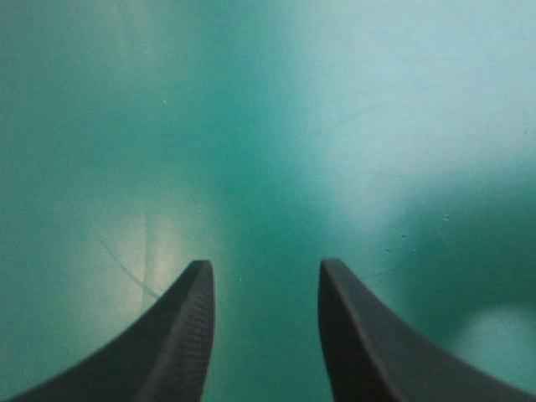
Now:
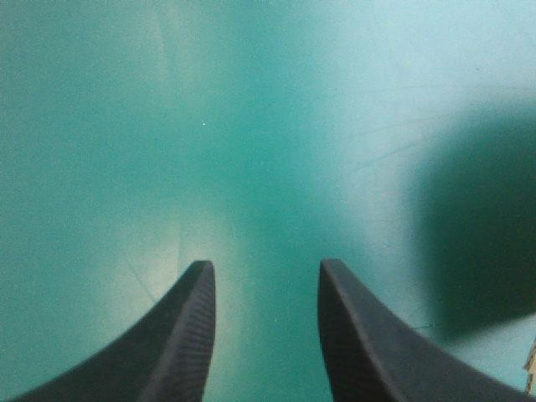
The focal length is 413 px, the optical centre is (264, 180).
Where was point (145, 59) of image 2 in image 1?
[106, 42]
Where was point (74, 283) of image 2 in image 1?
[47, 264]
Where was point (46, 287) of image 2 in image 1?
[20, 269]
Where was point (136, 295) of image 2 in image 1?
[109, 272]
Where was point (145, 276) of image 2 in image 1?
[118, 254]
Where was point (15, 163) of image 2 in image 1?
out of view
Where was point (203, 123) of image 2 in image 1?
[168, 105]
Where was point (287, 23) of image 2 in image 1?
[246, 4]
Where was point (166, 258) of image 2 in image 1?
[137, 236]
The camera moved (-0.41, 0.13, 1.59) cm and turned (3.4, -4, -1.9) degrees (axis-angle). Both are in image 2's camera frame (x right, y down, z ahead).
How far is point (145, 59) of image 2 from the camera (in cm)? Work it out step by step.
Same point in image 1: (106, 42)
Lens distortion: small
With the camera's turn undone = (106, 42) rotated by (-3.4, 4, 1.9) degrees = (145, 67)
Disparity in y = 67 − 59 = 8 px, too small to triangulate
Estimated depth ≈ 30.7 cm
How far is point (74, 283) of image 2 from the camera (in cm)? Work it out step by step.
Same point in image 1: (47, 264)
Lens distortion: small
With the camera's turn undone = (47, 264) rotated by (-3.4, 4, 1.9) degrees = (77, 280)
Disparity in x = 77 − 74 = 3 px, too small to triangulate
Estimated depth ≈ 29.8 cm
